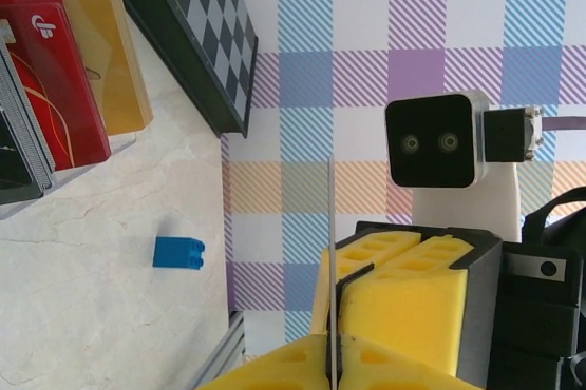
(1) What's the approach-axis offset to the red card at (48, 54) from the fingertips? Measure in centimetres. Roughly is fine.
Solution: 15
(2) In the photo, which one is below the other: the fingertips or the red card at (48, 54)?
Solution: The fingertips.
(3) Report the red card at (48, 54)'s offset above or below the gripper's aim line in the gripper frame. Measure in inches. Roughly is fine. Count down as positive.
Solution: -2
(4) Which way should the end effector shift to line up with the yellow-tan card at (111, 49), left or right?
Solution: left
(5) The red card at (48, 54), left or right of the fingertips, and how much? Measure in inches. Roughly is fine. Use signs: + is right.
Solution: -6
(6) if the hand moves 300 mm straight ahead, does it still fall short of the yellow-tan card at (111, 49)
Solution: No.
